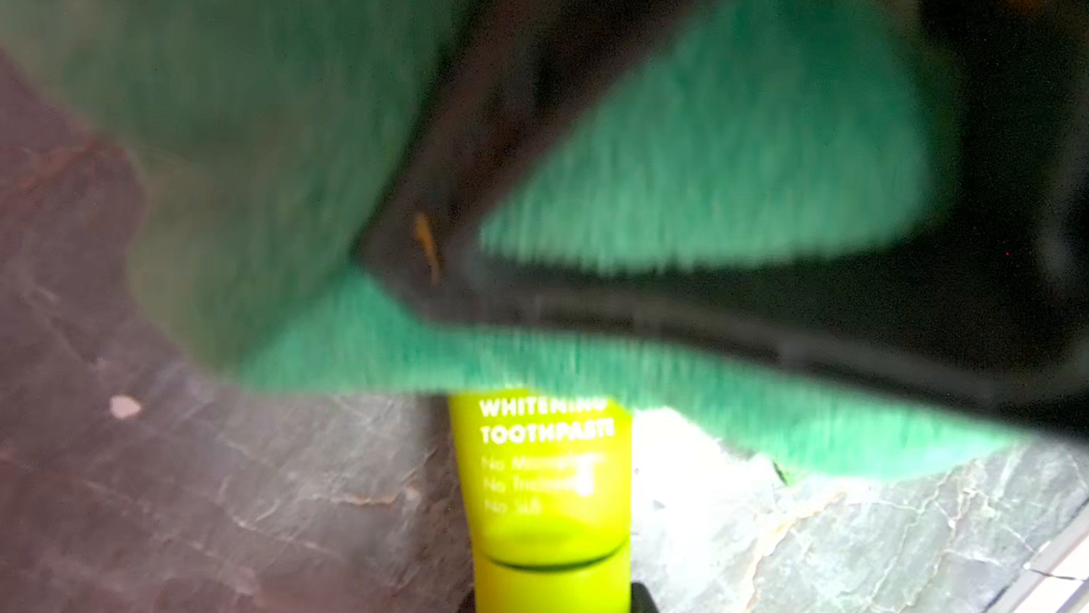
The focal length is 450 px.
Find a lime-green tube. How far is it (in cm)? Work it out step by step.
Location: (542, 450)
Opposite edges: (472, 545), (628, 545)
Apparent span = 628 - 472 = 156 px
True span ~ 2.8 cm
Depth = focal length * true span / apparent span = 450 * 2.8 / 156 = 8.1 cm
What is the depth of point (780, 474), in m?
0.109
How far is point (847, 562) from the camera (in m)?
0.115
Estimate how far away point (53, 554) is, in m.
0.083
